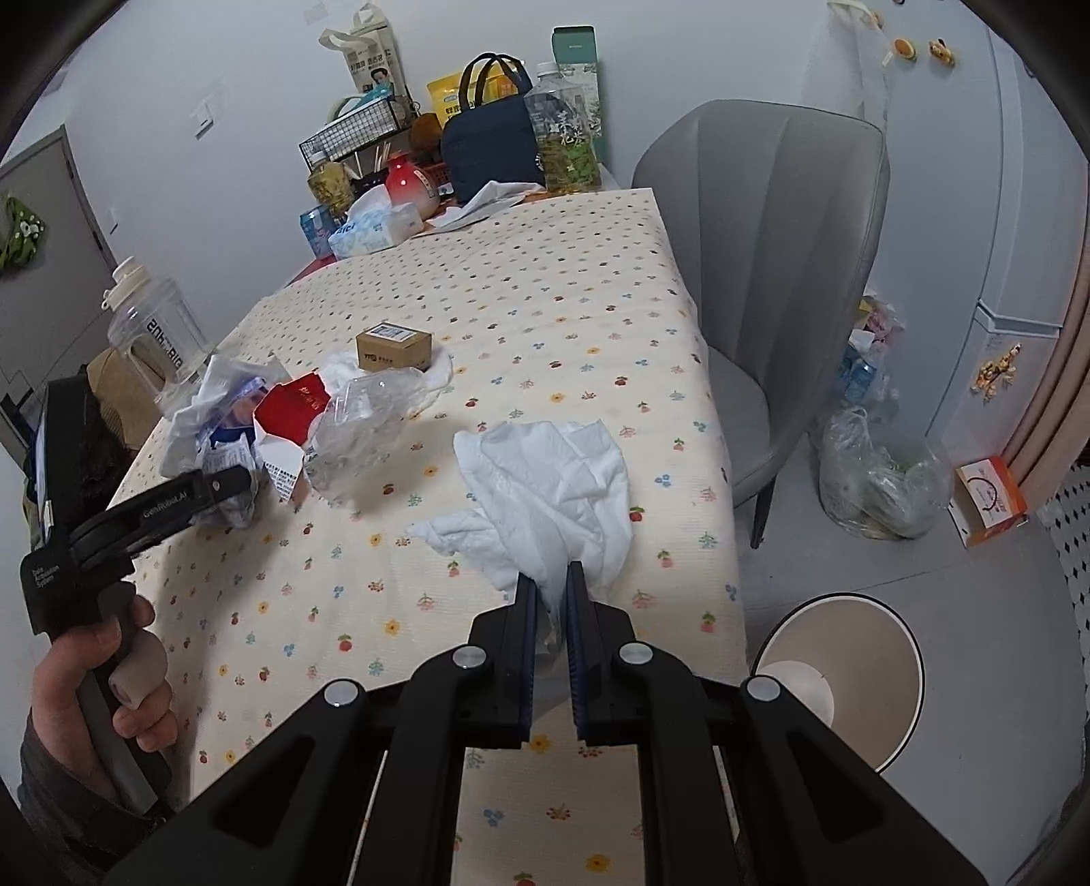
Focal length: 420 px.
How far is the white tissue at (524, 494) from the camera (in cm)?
16.1
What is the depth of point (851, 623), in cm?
41.4
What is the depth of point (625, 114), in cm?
70.9
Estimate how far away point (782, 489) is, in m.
0.966
